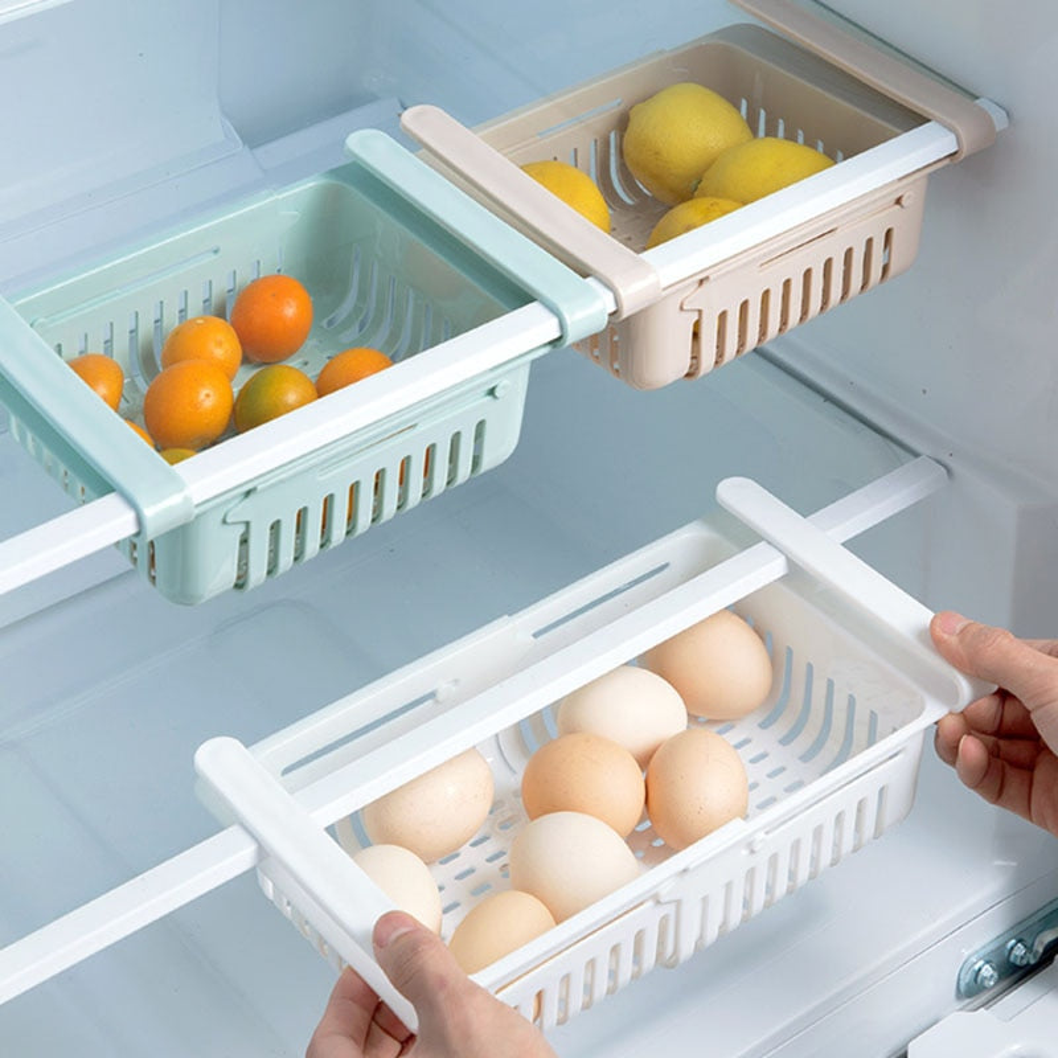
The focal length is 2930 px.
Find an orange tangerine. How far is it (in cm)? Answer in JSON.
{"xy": [271, 318], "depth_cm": 125.3}
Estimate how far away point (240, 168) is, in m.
1.421
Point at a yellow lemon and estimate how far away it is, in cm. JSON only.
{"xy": [759, 168], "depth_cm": 130.8}
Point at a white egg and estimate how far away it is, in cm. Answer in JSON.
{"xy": [434, 808], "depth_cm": 129.9}
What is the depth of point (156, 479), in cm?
112.4
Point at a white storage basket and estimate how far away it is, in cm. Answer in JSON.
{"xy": [562, 646], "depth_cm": 134.9}
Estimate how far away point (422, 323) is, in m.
1.266
